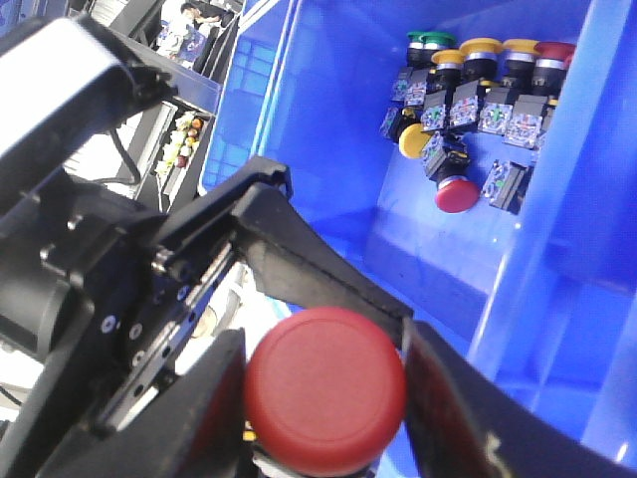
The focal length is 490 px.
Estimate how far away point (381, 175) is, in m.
0.604
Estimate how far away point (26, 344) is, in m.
0.156
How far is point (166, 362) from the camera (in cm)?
19.1
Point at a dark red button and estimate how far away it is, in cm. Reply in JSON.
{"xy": [325, 393], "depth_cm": 9.5}
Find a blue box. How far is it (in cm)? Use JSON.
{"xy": [530, 291], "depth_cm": 17.5}
